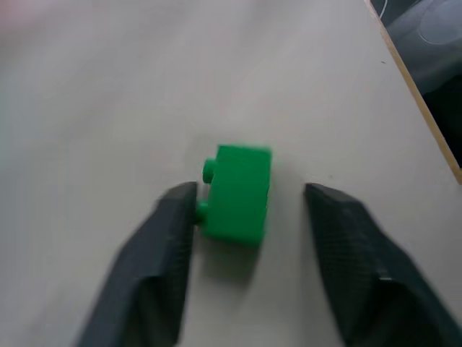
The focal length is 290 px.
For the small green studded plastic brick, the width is 2.0 centimetres.
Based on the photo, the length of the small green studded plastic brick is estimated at 3.4 centimetres.
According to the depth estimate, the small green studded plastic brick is 9.6 centimetres from the camera.
